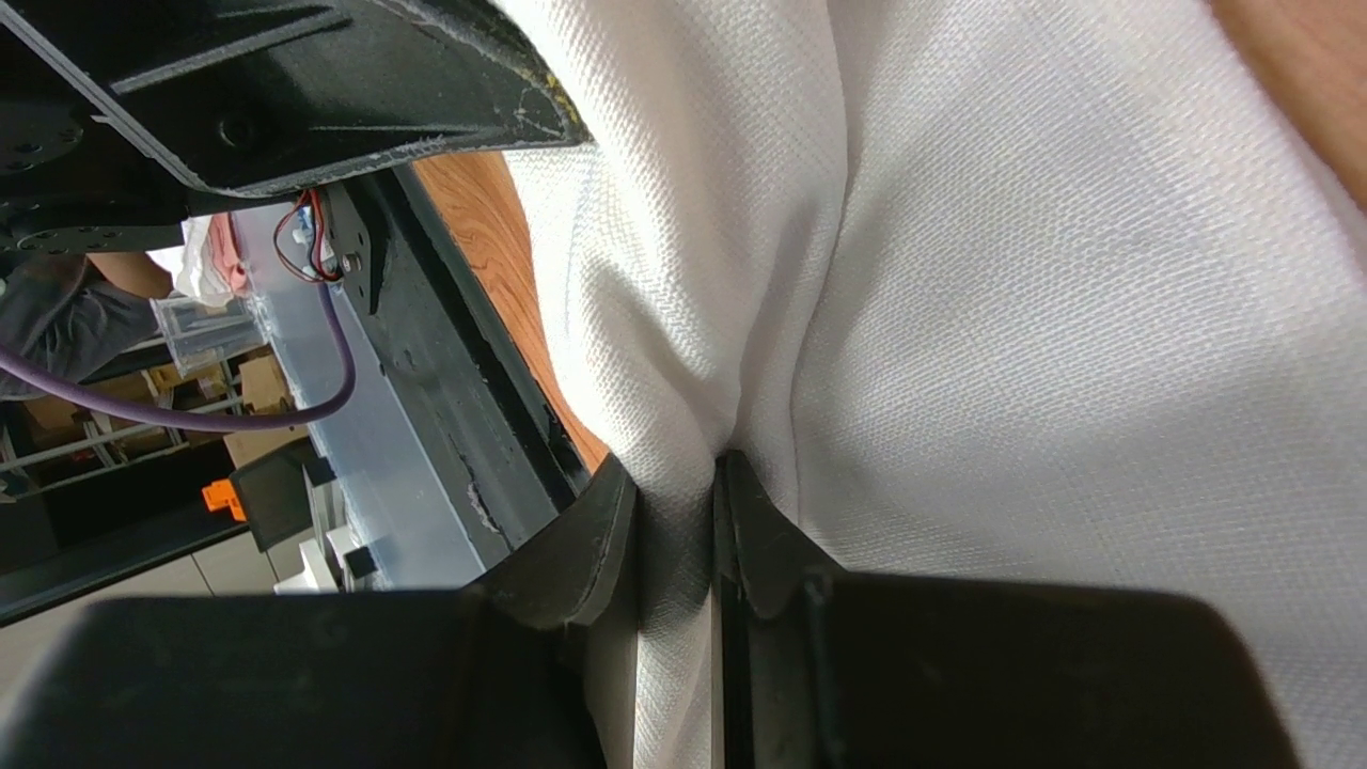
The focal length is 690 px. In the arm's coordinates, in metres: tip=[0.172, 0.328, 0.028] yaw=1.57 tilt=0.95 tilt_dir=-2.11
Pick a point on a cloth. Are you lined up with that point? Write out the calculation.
Cloth: pixel (952, 233)
Going straight down, the gripper lands at: (717, 440)
Error right in the picture ≈ 0.049 m
Error up in the picture ≈ 0.056 m
Picture right, in the arm's axes = (cos(yaw), sin(yaw)) = (cos(1.57), sin(1.57)) = (0.001, 1.000)
Picture up, in the arm's axes = (-sin(yaw), cos(yaw)) = (-1.000, 0.001)
Move = error right × picture right + error up × picture up = 0.049 × (0.001, 1.000) + 0.056 × (-1.000, 0.001) = (-0.056, 0.049) m
New position = tip + move = (0.172, 0.328) + (-0.056, 0.049) = (0.116, 0.377) m
Distance to move = √((-0.056)² + 0.049²) = 0.074 m
Lined up (within 0.02 m)? 0.074 ≥ 0.02, so no
